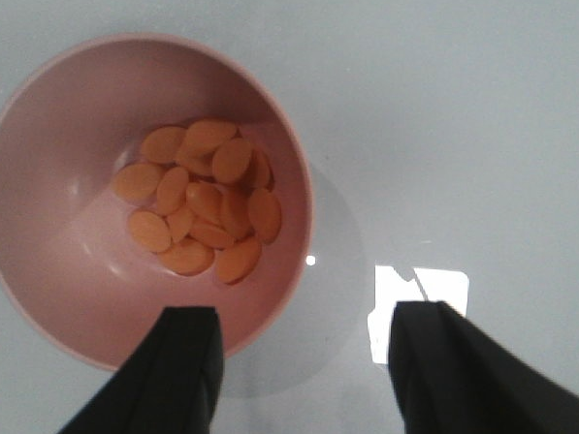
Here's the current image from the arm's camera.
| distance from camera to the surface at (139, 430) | 8 cm. |
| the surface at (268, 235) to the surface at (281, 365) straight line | 7 cm. |
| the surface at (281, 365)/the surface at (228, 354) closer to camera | The surface at (228, 354). |
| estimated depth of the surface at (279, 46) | 24 cm. |
